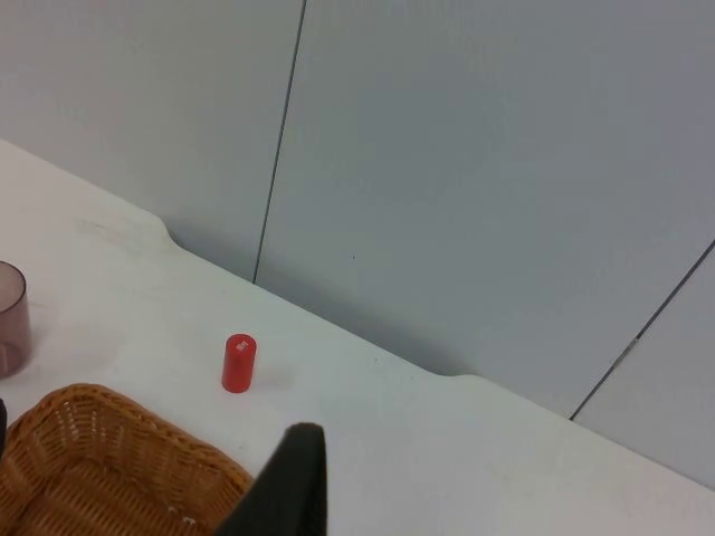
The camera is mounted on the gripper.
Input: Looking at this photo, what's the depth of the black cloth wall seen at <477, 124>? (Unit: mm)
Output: no black cloth wall in this image
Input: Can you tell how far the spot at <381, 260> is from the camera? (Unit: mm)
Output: about 697 mm
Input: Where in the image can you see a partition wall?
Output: <468, 166>
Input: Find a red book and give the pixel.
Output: not in view
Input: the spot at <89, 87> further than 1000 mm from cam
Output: no
